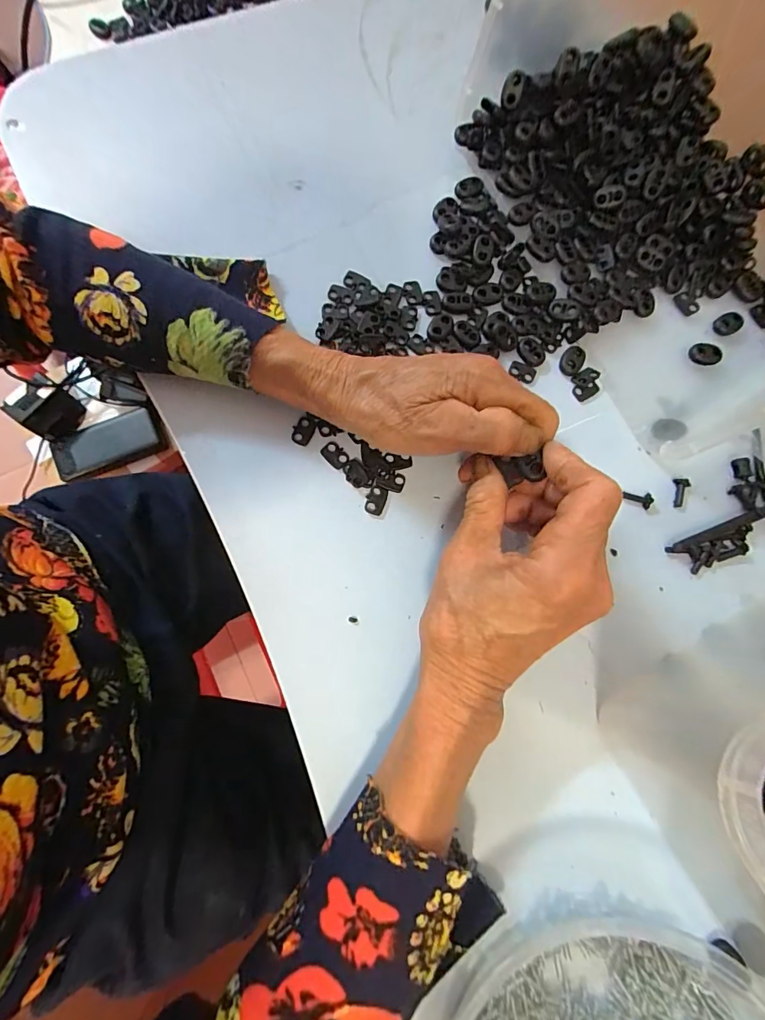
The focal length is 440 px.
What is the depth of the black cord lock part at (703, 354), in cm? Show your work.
Opposite edges: (688, 354), (722, 354)
True size ~ 2.4 cm
Size in the image = 722 - 688 = 34 px
Depth = focal length * true size / size in the image = 440 * 2.4 / 34 = 31.1 cm
